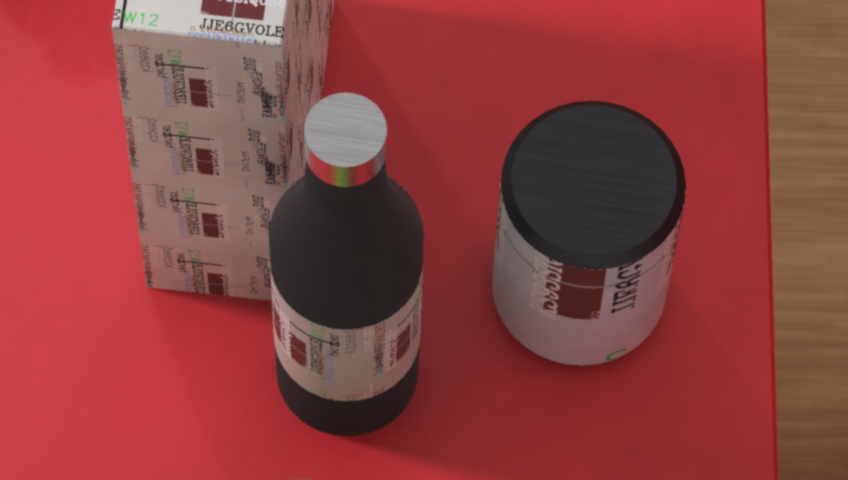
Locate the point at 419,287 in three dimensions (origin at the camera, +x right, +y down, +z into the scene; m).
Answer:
(-0.002, 0.019, 1.423)

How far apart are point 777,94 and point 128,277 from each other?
1.029 meters

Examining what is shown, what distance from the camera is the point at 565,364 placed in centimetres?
152.2

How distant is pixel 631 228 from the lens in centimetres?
143.2

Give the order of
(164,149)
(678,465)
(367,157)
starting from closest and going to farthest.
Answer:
(367,157)
(164,149)
(678,465)

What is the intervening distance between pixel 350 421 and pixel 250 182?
0.409 feet

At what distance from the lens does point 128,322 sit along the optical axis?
5.023ft

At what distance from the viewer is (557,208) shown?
4.707 ft

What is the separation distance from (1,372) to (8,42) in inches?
6.14

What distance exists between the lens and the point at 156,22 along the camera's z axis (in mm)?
1321

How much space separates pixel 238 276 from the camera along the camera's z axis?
151.6 centimetres

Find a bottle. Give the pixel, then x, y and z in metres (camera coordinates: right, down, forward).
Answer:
(346, 276), at (-0.029, 0.014, 1.373)

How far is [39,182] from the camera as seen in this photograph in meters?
1.557

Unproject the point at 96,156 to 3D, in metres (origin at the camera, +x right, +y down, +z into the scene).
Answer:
(-0.141, -0.036, 1.563)

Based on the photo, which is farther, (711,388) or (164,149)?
(711,388)

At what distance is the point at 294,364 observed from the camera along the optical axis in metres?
1.462

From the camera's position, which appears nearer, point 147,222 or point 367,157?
point 367,157

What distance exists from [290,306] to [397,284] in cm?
4.8
